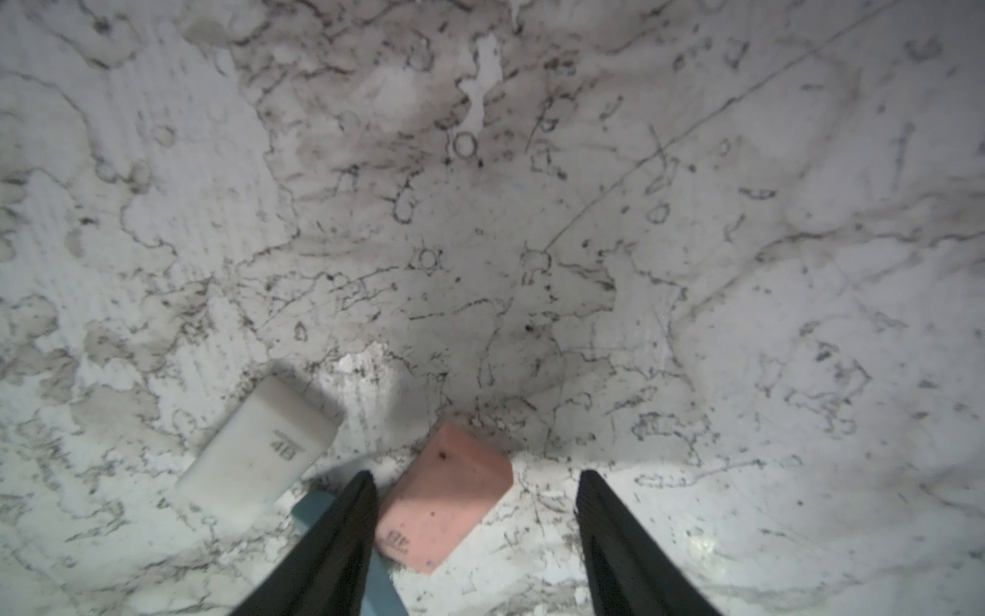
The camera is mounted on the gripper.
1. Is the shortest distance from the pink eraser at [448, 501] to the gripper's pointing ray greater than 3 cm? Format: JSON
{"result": false}
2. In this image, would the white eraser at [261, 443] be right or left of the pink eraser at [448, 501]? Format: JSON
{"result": "left"}
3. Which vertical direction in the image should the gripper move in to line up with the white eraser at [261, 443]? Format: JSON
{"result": "up"}
